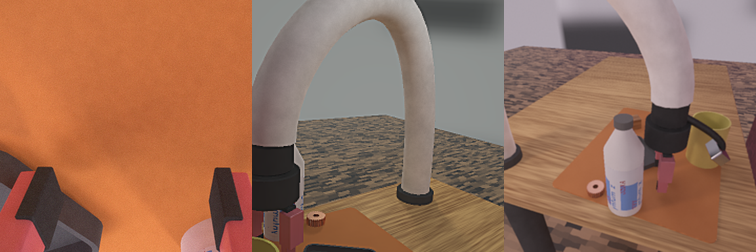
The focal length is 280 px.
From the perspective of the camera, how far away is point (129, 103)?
0.103 m

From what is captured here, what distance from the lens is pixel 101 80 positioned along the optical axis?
3.83 inches

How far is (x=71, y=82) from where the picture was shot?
0.099 metres

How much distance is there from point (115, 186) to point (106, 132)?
35mm

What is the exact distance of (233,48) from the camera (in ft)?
0.276

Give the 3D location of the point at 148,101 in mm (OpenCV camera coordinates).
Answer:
(8, -9, 101)

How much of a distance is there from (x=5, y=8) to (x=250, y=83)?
0.079 m

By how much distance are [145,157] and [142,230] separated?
6.1cm

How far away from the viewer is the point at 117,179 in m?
0.132

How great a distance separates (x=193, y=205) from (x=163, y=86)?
0.074 m

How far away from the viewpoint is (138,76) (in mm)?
95

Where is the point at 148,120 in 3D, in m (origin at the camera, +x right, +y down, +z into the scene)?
(0.009, -0.002, 0.107)

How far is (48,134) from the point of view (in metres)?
0.117

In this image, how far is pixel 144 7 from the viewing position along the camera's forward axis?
0.080m

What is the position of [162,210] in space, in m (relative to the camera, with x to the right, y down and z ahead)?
(0.019, 0.045, 0.146)

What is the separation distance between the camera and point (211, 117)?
4.04 inches
